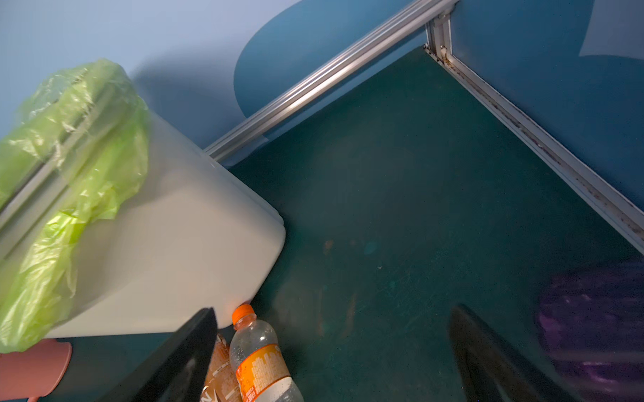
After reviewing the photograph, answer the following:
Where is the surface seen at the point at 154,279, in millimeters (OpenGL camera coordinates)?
(-172, -74, -253)

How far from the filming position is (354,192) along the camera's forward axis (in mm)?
391

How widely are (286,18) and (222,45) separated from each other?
11.6 cm

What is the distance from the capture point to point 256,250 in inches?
13.75

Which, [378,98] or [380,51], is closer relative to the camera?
[380,51]

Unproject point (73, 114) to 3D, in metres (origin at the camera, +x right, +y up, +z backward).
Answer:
(-0.174, 0.057, -0.165)

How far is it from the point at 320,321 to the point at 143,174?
0.265m

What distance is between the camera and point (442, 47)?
0.435m

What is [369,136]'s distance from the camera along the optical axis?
1.392ft

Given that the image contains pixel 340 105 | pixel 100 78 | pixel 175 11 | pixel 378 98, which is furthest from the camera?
pixel 340 105

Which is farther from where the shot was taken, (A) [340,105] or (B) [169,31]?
(A) [340,105]

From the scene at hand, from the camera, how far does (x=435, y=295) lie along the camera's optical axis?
0.282 metres

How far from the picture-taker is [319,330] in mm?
331

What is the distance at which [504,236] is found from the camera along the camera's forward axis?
27.1cm

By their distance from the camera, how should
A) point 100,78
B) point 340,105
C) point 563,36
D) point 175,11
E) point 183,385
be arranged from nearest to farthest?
point 183,385 < point 100,78 < point 563,36 < point 175,11 < point 340,105

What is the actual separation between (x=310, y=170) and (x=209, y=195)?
22.6 cm

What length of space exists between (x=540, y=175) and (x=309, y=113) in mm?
409

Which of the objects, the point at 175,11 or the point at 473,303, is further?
the point at 175,11

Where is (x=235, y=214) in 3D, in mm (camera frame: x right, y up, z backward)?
(-108, -14, -300)

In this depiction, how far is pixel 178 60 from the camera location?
389mm

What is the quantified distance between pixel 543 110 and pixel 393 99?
217mm

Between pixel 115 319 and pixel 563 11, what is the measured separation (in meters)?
0.535

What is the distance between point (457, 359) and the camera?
9.3cm
